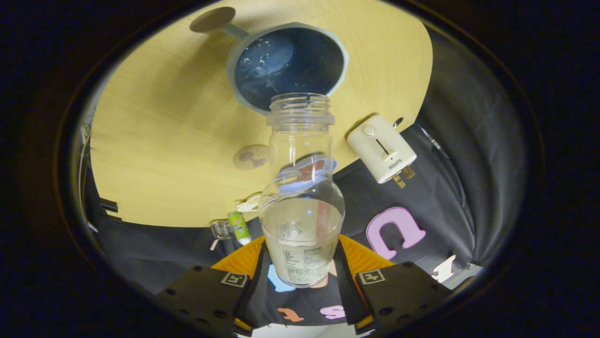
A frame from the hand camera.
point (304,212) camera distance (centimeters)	8.9
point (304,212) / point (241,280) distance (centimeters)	6.3
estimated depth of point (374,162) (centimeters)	35.2
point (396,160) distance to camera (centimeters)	31.8
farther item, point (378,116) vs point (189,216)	point (189,216)
